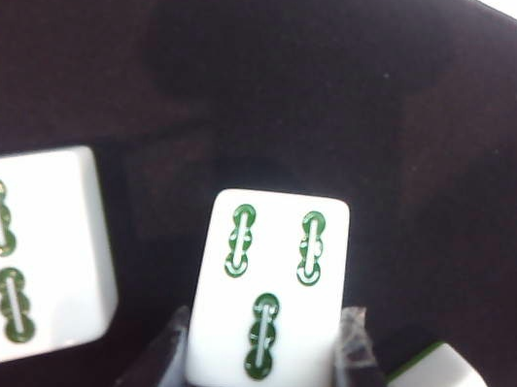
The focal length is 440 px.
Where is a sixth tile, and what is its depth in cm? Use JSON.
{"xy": [270, 288], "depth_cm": 9.9}
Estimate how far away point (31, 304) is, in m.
0.10
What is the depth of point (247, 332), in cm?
9.6
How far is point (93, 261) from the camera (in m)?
0.10
